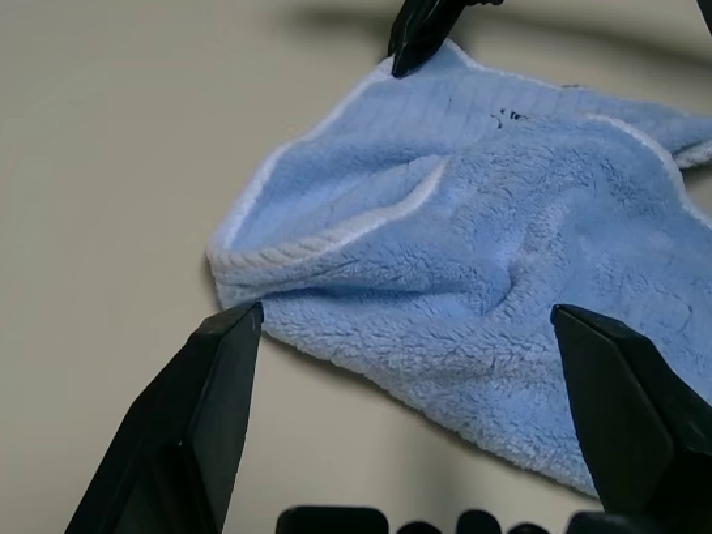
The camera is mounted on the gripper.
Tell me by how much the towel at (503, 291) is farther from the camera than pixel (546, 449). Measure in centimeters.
3.3 cm
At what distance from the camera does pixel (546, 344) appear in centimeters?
18.6 cm
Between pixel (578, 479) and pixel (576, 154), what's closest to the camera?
Pixel (578, 479)
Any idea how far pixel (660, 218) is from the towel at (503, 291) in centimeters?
9.4 cm
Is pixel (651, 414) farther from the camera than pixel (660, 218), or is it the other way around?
Pixel (660, 218)
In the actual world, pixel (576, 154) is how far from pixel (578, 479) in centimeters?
14.1 cm
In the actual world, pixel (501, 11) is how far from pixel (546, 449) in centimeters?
32.7 cm
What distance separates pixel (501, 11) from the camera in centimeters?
37.8 cm
